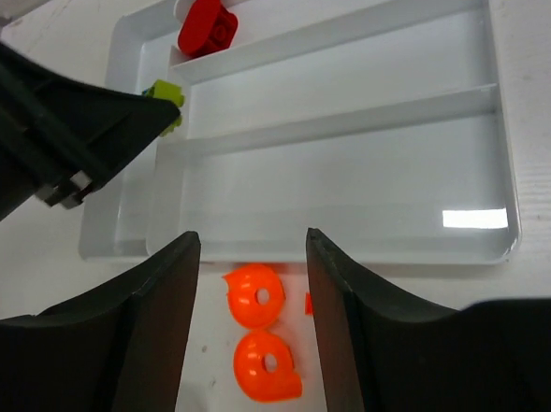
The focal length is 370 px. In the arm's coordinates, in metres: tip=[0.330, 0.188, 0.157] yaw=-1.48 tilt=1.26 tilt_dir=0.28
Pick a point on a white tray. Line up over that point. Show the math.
White tray: at (348, 118)
Going straight down, the gripper lands at: (354, 271)
Error right in the image ≈ 0.014 m
Error up in the image ≈ 0.104 m
Image right, in the arm's axes = (cos(yaw), sin(yaw)) = (cos(-1.48), sin(-1.48)) = (0.091, -0.996)
Image up, in the arm's axes = (-sin(yaw), cos(yaw)) = (0.996, 0.091)
Move = error right × image right + error up × image up = 0.014 × (0.091, -0.996) + 0.104 × (0.996, 0.091) = (0.105, -0.004) m
New position = tip + move = (0.330, 0.188) + (0.105, -0.004) = (0.435, 0.184) m
Distance to move = √(0.105² + (-0.004)²) = 0.105 m
Lined up to begin with (within 0.02 m)? 0.105 ≥ 0.02, so no
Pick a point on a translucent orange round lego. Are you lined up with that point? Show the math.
Translucent orange round lego: at (256, 294)
Going straight down, the gripper lands at: (354, 271)
Error right in the image ≈ -0.075 m
Error up in the image ≈ -0.012 m
Image right, in the arm's axes = (cos(yaw), sin(yaw)) = (cos(-1.48), sin(-1.48)) = (0.091, -0.996)
Image up, in the arm's axes = (-sin(yaw), cos(yaw)) = (0.996, 0.091)
Move = error right × image right + error up × image up = -0.075 × (0.091, -0.996) + (-0.012) × (0.996, 0.091) = (-0.019, 0.074) m
New position = tip + move = (0.330, 0.188) + (-0.019, 0.074) = (0.311, 0.262) m
Distance to move = √((-0.019)² + 0.074²) = 0.076 m
Lined up (within 0.02 m)? 0.076 ≥ 0.02, so no
